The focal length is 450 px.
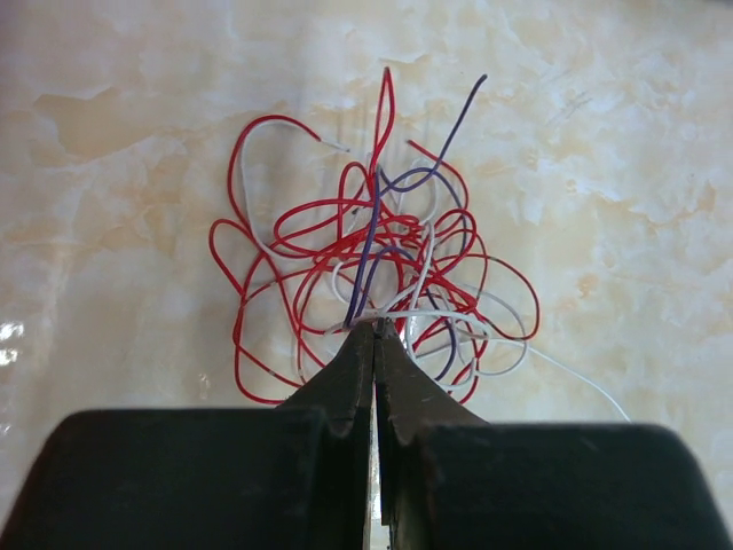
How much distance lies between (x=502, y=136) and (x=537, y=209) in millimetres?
44

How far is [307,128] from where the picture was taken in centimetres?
21.2

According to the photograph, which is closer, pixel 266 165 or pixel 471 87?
pixel 266 165

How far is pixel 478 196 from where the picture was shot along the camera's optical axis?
9.38 inches

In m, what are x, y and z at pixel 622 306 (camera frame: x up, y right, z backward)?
(-0.018, 0.149, -0.265)

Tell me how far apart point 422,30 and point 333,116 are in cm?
6.9

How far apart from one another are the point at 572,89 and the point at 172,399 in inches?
10.51

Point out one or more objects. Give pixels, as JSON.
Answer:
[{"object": "cables", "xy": [378, 258]}]

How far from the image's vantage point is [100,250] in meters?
0.186

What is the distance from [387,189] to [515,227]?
0.076 metres

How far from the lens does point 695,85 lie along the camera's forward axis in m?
0.286

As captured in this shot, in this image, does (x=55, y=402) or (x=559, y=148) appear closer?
(x=55, y=402)

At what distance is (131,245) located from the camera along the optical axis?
18.9 centimetres

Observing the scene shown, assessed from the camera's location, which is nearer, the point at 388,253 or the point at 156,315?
the point at 156,315

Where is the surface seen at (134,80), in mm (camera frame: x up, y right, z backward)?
(84, -102, -191)

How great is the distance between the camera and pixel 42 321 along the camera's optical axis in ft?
0.588

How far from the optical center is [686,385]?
0.916 ft

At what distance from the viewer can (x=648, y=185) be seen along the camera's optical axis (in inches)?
10.75
